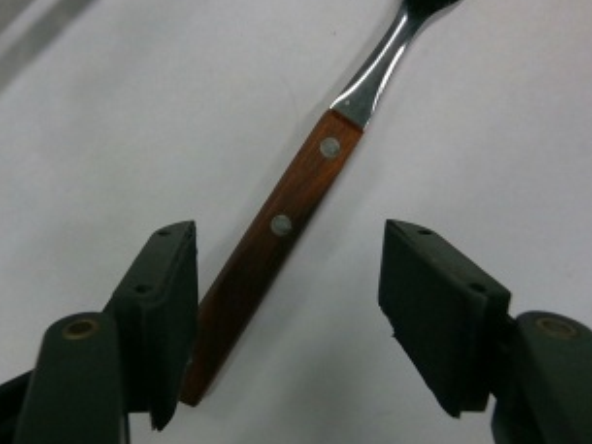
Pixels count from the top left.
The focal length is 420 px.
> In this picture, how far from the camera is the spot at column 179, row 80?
13 cm
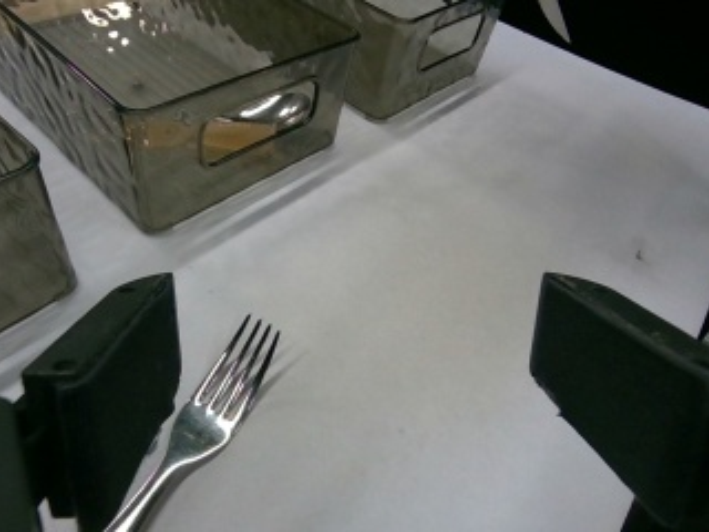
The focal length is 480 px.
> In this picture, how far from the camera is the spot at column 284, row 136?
28 cm
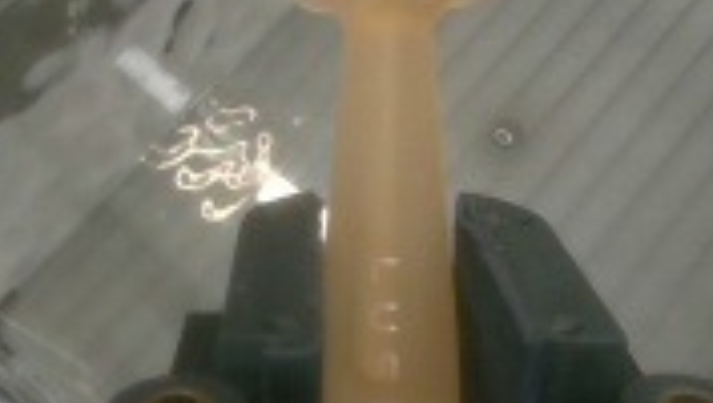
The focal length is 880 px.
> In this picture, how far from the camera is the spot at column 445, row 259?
9 cm
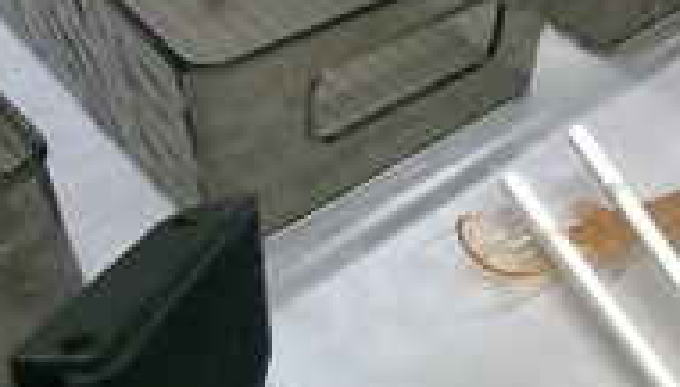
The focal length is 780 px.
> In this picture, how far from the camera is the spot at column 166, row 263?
8 cm
